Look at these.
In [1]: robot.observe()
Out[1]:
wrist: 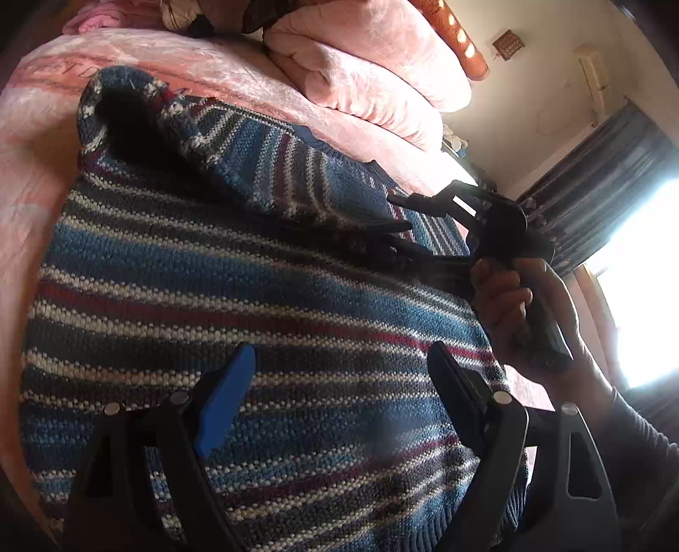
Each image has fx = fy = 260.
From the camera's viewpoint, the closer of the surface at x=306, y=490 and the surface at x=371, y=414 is the surface at x=306, y=490.
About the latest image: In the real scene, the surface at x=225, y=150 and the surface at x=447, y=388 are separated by 23.6cm, point to point.
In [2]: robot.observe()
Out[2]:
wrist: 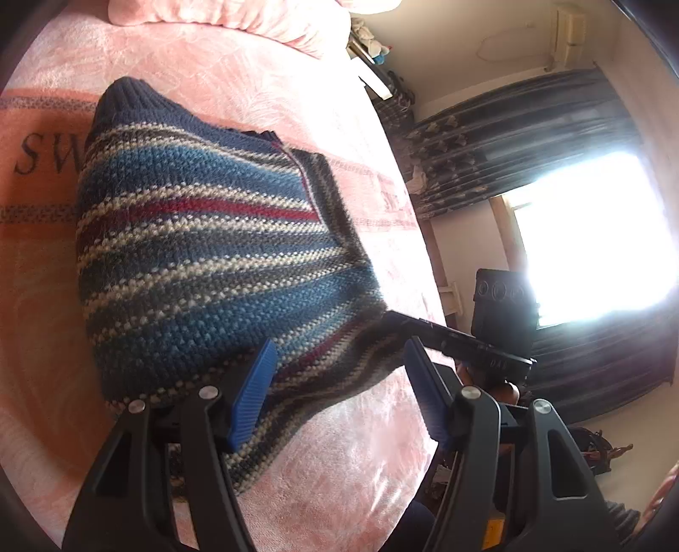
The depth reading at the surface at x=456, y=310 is 223.3cm.
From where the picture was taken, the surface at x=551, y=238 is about 184.3cm away.
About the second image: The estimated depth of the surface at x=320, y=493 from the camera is 20.0cm.
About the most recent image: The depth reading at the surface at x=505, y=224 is 200.4cm.
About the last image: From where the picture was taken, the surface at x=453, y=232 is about 225.7cm away.
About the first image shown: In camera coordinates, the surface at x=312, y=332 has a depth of 17.6cm.
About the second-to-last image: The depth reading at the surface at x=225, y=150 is 19.3cm.
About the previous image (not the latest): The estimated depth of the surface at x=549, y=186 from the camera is 194.4cm.
